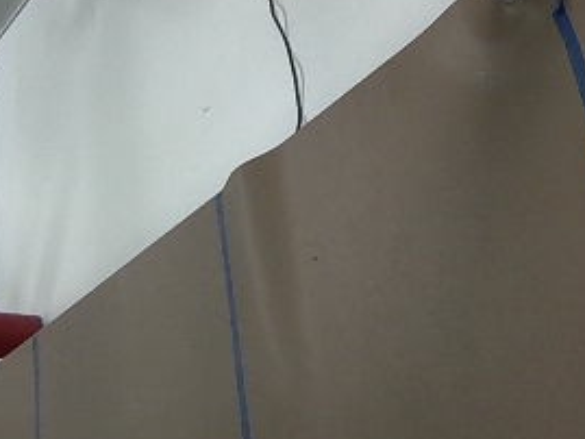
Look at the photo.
Looking at this photo, what's the depth of pixel column 164, row 81?
[1] 127.1 cm [2] 269.7 cm

[1] 127.1 cm

Could you estimate how far pixel column 512, row 203 is from the camera?
[1] 64.6 cm [2] 242.9 cm [3] 125.3 cm

[1] 64.6 cm

Quick one: pixel column 296, row 122 nearer the lens than pixel column 564, row 166?
[1] Yes [2] No

[2] No

Pixel column 523, row 435 vs pixel column 11, row 357: is the first one nearer the camera?
[1] Yes [2] No

[1] Yes

What's the depth to pixel column 255, row 92?
[1] 58.6 cm [2] 109.7 cm

[2] 109.7 cm

Can you measure pixel column 512, row 203 to pixel column 255, row 92?
[1] 50.3 cm [2] 24.9 cm [3] 204.0 cm [4] 101.3 cm

[1] 50.3 cm

In the actual world, pixel column 523, row 435 is how far from pixel column 296, row 122?
[1] 48.9 cm [2] 80.8 cm

[1] 48.9 cm

